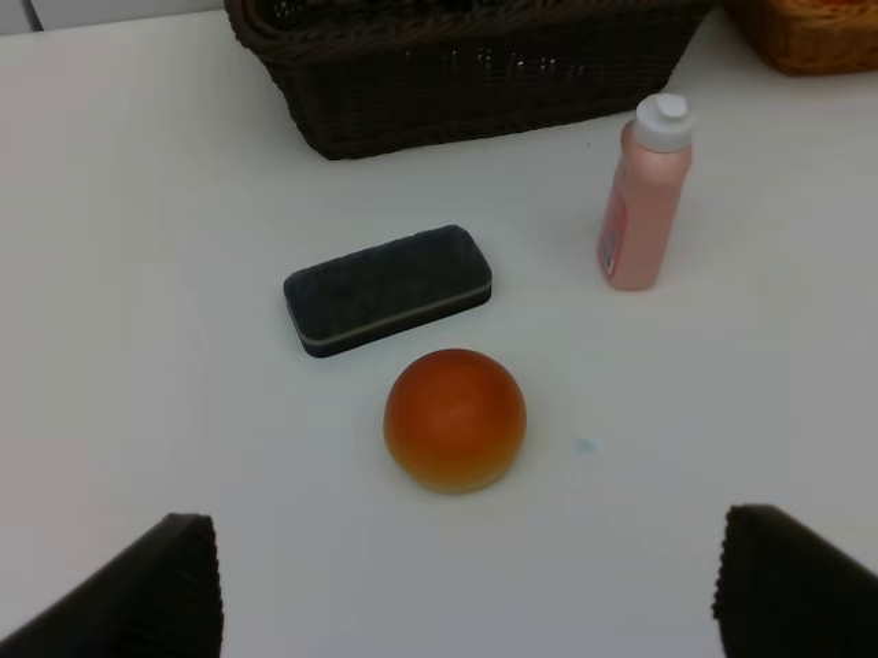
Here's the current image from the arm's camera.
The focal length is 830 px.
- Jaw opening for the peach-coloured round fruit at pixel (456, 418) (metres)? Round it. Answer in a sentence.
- Side to side, the width of the peach-coloured round fruit at pixel (456, 418) is about 0.07 metres.
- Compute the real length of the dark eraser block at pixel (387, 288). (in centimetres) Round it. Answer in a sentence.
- Physically, the dark eraser block at pixel (387, 288) is about 11 centimetres in length.
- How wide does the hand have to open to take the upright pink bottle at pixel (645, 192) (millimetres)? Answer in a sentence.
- For the upright pink bottle at pixel (645, 192), the width is 36 millimetres.
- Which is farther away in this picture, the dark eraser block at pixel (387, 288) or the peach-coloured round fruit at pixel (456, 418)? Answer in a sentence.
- For the dark eraser block at pixel (387, 288) versus the peach-coloured round fruit at pixel (456, 418), the deeper object is the dark eraser block.
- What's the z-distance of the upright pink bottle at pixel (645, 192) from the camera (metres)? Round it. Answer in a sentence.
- The estimated depth of the upright pink bottle at pixel (645, 192) from the camera is 0.42 metres.
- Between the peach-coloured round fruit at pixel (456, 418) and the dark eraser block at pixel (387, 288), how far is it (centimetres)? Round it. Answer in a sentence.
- The Euclidean distance from the dark eraser block at pixel (387, 288) to the peach-coloured round fruit at pixel (456, 418) measures 11 centimetres.
